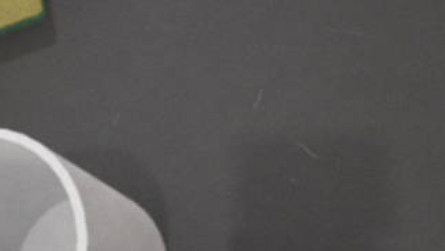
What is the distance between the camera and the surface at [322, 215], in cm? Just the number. 24.8
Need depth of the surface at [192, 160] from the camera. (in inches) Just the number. 10.4
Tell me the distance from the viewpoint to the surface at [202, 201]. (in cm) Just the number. 25.7
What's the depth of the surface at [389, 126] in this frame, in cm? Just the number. 25.8
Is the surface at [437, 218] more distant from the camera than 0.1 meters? yes
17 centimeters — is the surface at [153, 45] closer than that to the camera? no
